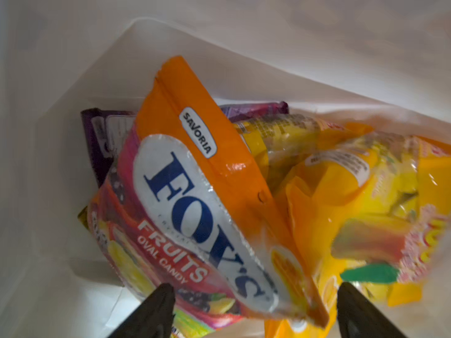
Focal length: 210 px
You point straight at the orange-yellow packet at [393, 198] after moving 9.4 cm right and 1.5 cm up.
To be level with the orange-yellow packet at [393, 198], the gripper must still advance 5.5 cm.
